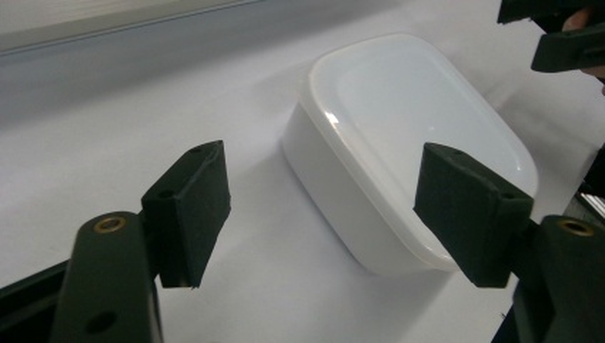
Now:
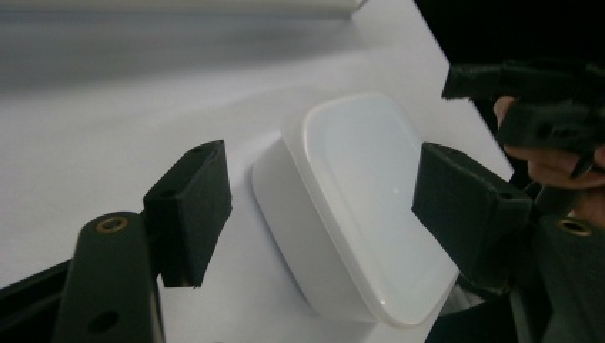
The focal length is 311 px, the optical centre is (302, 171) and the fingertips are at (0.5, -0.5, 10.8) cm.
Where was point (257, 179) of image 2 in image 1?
[288, 148]
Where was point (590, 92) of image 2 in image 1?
out of view
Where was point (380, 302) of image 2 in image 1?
[427, 248]
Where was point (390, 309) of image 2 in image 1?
[438, 253]
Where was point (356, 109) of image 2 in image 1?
[373, 54]
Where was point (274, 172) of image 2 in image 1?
[301, 139]
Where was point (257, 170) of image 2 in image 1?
[286, 140]
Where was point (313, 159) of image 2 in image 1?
[333, 117]
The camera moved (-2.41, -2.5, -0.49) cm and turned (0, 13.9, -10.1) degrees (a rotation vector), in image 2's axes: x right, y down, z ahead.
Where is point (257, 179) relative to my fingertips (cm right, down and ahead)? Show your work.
In image 1: (288, 148)
Lens distortion: small
Corrected for the turn = (288, 148) rotated by (0, -13.9, 10.1) degrees = (215, 138)
Shift in x = 215 − 257 = -42 px
Pixels from centre = 215 − 302 = -87 px
Depth = (focal length × move right − pixels from centre × move ahead) / shift = (311 × (-2.41) − (-87) × (-0.49)) / (-42) = (-749.51 − 42.63) / (-42) = -792.14 / (-42) = 18.9 cm
Right of the camera = (x − centre x) × depth / focal length = (257 − 302) × 18.9 / 311 = -2.7 cm
Down from the camera = (y − centre y) × depth / focal length = (179 − 171) × 18.9 / 311 = 0.5 cm
From the fingertips = (right, down, depth) − fingertips = (-2.7, 0.5, 18.9) − (0.5, -0.5, 10.8) = (-3.2, 1.0, 8.1) cm
Would the fingertips close on that exact spot? no
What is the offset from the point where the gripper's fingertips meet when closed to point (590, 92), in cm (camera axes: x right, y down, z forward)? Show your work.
In image 1: out of view, so can't triangulate
Depth by eye ≈ 21.2 cm
Right of the camera ≈ 19.8 cm
Down from the camera ≈ -5.5 cm
From the fingertips = (right, down, depth) − fingertips = (19.8, -5.5, 21.2) − (0.5, -0.5, 10.8) = (19.3, -5.0, 10.4) cm
Would the fingertips close on that exact spot? no
